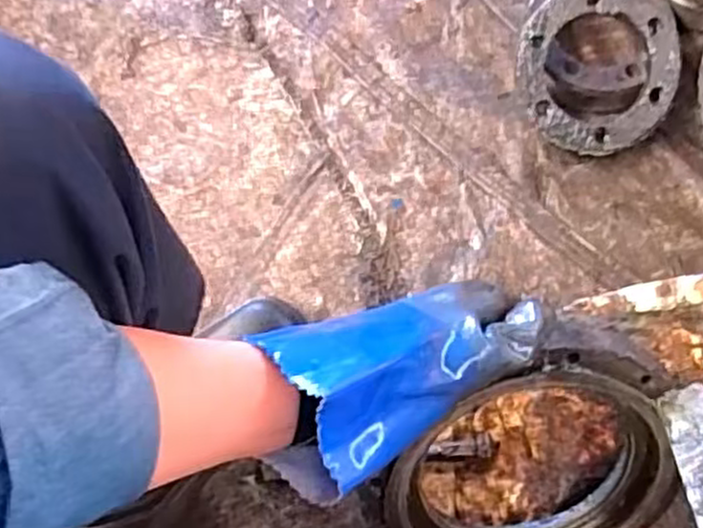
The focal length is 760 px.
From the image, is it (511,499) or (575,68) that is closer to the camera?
(511,499)

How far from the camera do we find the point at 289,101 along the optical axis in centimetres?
83.9

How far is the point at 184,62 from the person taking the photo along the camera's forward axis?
2.867 ft

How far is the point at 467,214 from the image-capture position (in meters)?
0.761

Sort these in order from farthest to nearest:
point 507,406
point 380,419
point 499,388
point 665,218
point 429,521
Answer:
point 665,218
point 507,406
point 429,521
point 499,388
point 380,419

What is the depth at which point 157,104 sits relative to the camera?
857 mm

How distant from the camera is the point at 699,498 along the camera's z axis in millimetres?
413

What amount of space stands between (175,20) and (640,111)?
0.521 metres

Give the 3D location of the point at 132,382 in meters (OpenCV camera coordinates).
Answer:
(-0.092, 0.051, 0.336)

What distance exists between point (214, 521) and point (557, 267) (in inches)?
15.51

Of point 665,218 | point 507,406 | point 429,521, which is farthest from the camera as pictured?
point 665,218

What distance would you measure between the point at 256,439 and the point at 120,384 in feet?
0.273

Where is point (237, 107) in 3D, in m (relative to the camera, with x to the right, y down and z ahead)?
(-0.118, -0.166, 0.844)

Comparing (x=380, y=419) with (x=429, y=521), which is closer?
(x=380, y=419)

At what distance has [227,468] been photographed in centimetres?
70.1

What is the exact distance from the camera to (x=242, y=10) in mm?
898

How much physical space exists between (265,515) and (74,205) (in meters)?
0.428

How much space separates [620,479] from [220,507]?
34.8 centimetres

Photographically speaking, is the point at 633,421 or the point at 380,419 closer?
the point at 380,419

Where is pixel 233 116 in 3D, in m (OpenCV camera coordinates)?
(-0.122, -0.156, 0.841)

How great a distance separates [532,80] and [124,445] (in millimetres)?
550

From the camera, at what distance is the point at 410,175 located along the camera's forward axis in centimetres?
78.7

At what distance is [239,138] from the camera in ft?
2.721
